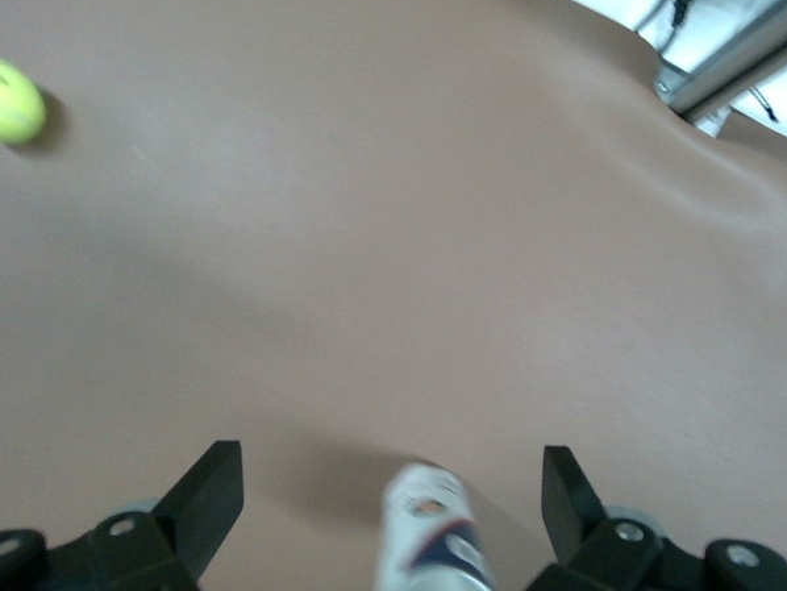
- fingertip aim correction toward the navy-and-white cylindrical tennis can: right 0.014 meters; down 0.134 meters
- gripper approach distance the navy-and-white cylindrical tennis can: 0.164 meters
